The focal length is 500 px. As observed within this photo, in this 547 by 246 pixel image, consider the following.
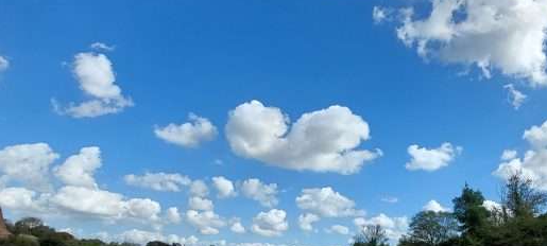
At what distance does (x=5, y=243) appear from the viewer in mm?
69584

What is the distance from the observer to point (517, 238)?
128 feet

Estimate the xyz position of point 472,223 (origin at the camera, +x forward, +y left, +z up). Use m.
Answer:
(57.07, -23.87, -12.00)

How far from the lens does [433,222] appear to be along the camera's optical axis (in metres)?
68.3

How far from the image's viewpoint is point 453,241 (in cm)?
6404

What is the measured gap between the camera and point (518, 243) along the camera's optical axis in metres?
39.4

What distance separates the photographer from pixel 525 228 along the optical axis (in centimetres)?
3935

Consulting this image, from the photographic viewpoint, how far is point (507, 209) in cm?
4929

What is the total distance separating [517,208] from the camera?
154 ft

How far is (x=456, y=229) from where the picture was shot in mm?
66495
